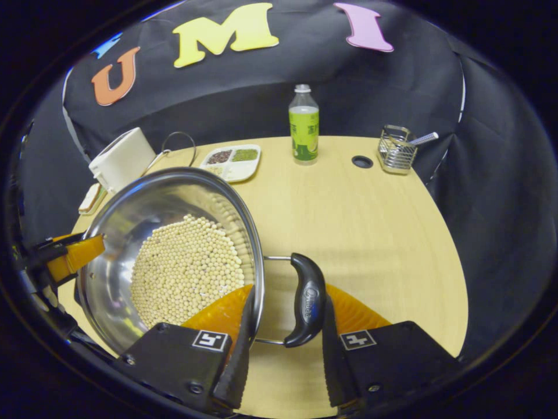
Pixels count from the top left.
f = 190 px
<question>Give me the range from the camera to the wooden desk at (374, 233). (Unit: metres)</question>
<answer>0.296 m</answer>
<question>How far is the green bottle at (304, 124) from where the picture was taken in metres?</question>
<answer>0.351 m</answer>
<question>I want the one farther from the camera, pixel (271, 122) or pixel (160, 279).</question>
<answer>pixel (271, 122)</answer>
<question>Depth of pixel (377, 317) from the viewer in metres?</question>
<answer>0.076 m</answer>
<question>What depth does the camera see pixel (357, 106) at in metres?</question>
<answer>0.530 m</answer>
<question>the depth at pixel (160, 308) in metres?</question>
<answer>0.162 m</answer>
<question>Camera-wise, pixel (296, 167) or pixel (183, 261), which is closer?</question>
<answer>pixel (183, 261)</answer>
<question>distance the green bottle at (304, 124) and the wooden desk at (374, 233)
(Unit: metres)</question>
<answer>0.280 m</answer>
